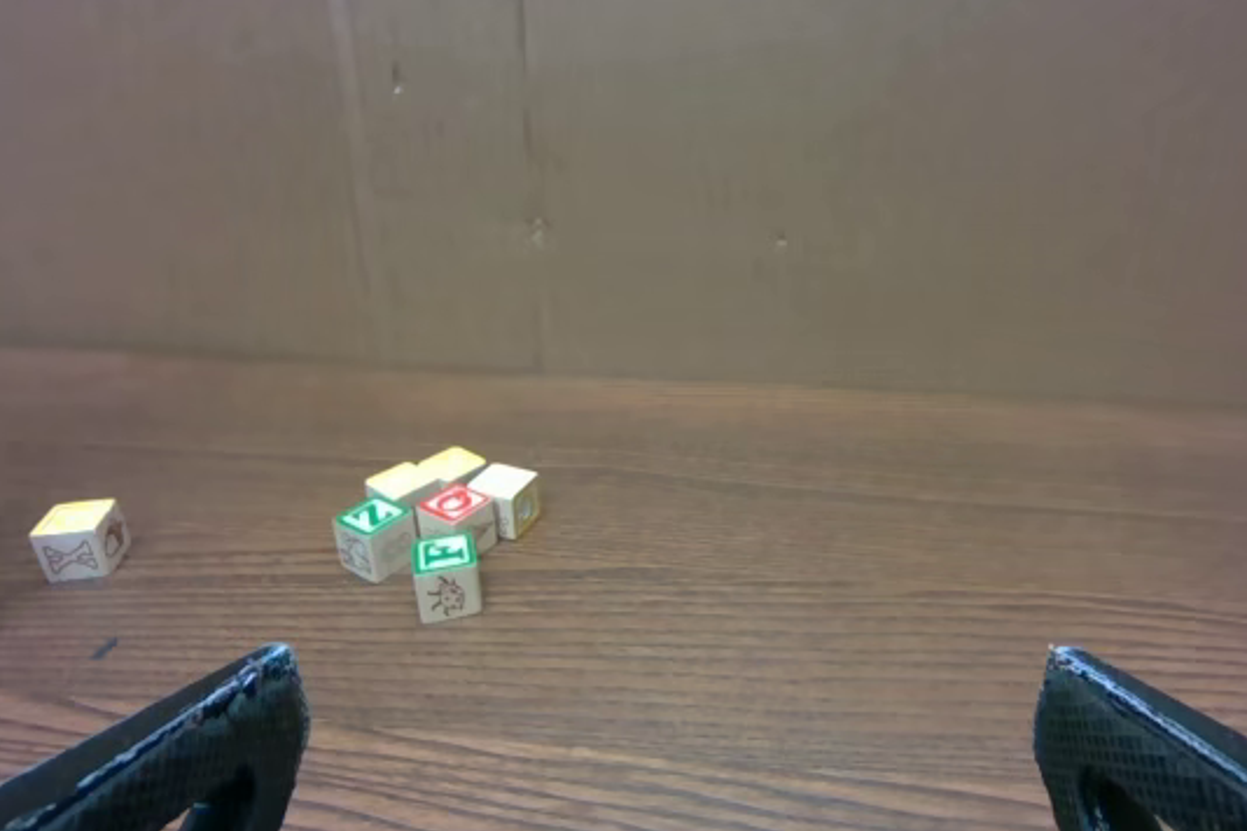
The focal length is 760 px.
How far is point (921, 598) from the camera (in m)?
0.39
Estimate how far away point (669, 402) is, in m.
0.60
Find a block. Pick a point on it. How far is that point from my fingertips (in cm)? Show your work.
Where the fingertips would meet: pixel (664, 688), depth: about 9.5 cm
Block: pixel (78, 538), depth: about 38.9 cm
Ahead = object depth - fingertip depth = 38.9 - 9.5 = 29.4 cm
Right of the fingertips: about -30.5 cm
Down from the fingertips: about 3.1 cm
Total distance = sqrt(ahead^2 + right^2 + down^2) = sqrt(29.4^2 + (-30.5)^2 + 3.1^2) = 42.5 cm
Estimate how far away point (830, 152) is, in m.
0.55
